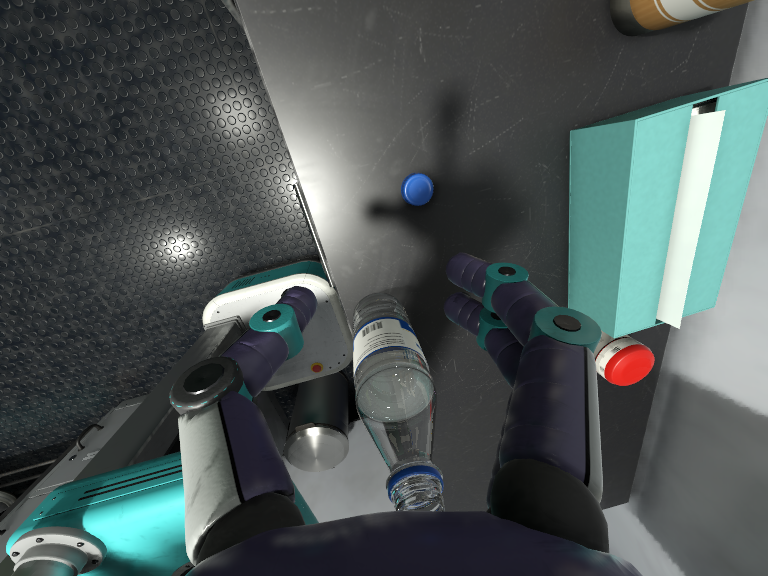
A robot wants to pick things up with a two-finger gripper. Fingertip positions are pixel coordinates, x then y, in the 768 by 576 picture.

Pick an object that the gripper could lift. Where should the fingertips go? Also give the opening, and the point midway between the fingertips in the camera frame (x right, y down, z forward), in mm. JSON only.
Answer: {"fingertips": [[408, 214], [423, 162]], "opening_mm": 52, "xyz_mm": [32, -101, 278]}

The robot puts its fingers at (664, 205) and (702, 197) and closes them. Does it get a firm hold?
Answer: Yes

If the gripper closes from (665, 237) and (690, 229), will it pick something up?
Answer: Yes

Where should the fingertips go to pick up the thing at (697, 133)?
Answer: [[651, 242], [703, 224]]

